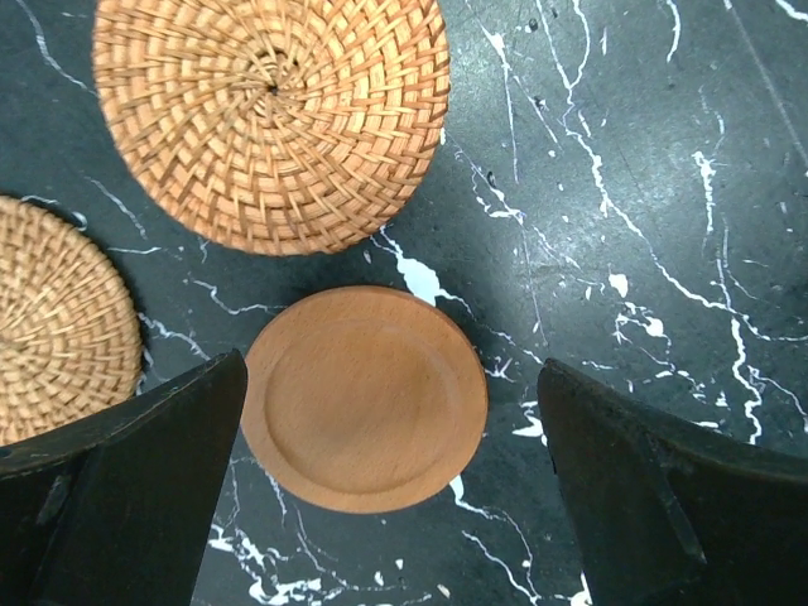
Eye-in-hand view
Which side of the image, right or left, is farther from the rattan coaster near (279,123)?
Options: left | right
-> right
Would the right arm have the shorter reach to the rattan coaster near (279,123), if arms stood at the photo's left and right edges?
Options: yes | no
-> no
